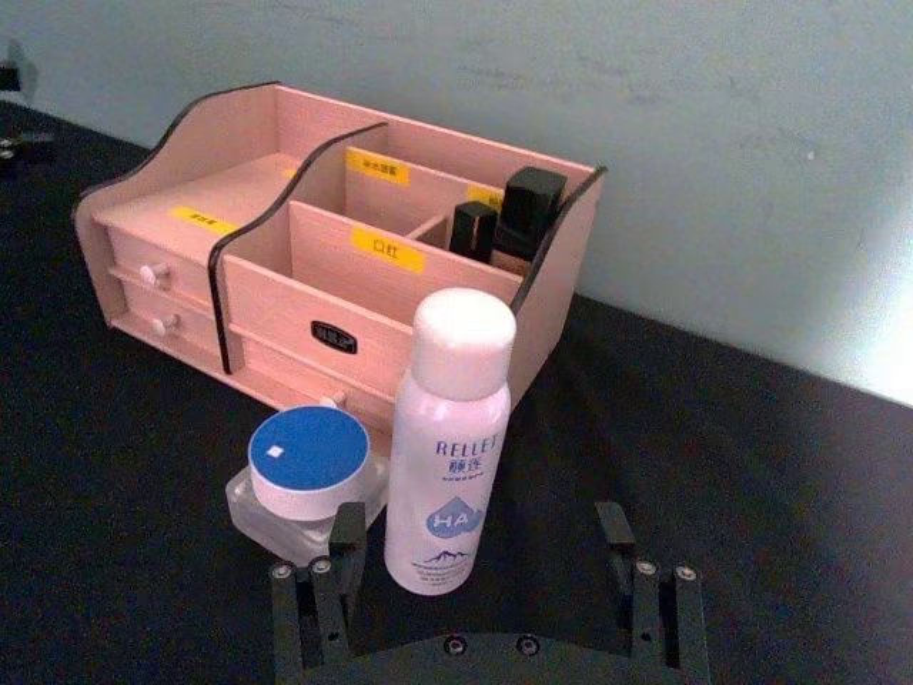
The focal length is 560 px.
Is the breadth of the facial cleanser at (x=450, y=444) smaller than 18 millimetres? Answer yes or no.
no
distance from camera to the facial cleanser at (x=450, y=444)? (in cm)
19.9 centimetres
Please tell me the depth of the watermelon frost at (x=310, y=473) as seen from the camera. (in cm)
24.2 centimetres
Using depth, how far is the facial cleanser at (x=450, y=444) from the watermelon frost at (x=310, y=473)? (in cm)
7.7 centimetres
